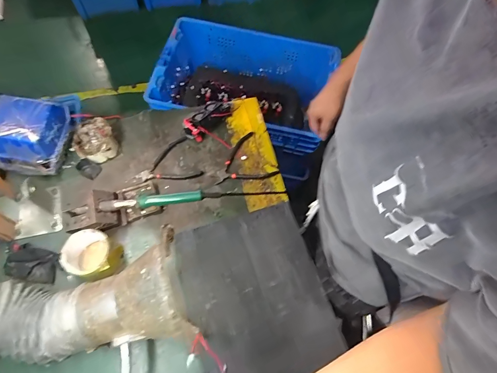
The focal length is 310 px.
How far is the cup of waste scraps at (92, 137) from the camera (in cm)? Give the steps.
Edges: (72, 144), (118, 144)
True span parallel to the image plane ≈ 10.6 cm
Span in the image = 118 - 72 = 46 px
Distance = focal length × true span / span in the image = 310 × 10.6 / 46 = 71.4 cm
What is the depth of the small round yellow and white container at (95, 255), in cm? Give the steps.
Edges: (59, 255), (124, 255)
True span parallel to the image plane ≈ 12.2 cm
Span in the image = 124 - 59 = 65 px
Distance = focal length × true span / span in the image = 310 × 12.2 / 65 = 58.2 cm
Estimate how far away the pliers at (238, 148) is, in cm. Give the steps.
Edges: (214, 185), (279, 172)
True span parallel to the image plane ≈ 15.6 cm
Span in the image = √((279 - 214)² + (185 - 172)²) = 66 px
Distance = focal length × true span / span in the image = 310 × 15.6 / 66 = 73.3 cm
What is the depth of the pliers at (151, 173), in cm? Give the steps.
Edges: (132, 178), (204, 172)
True span parallel to the image plane ≈ 16.5 cm
Span in the image = √((204 - 132)² + (178 - 172)²) = 72 px
Distance = focal length × true span / span in the image = 310 × 16.5 / 72 = 71.0 cm
